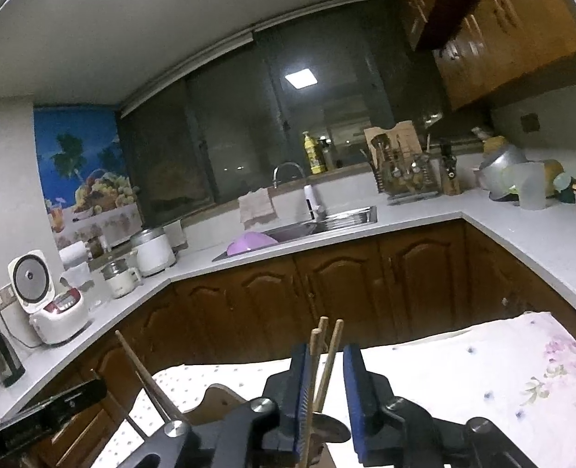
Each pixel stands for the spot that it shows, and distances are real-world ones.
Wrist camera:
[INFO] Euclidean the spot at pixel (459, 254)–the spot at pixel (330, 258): 0.54 meters
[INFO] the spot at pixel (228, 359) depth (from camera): 1.47 meters
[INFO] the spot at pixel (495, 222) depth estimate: 0.71 meters
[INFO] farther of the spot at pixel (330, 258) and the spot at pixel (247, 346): the spot at pixel (247, 346)
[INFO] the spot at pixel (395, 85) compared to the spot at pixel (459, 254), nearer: the spot at pixel (459, 254)
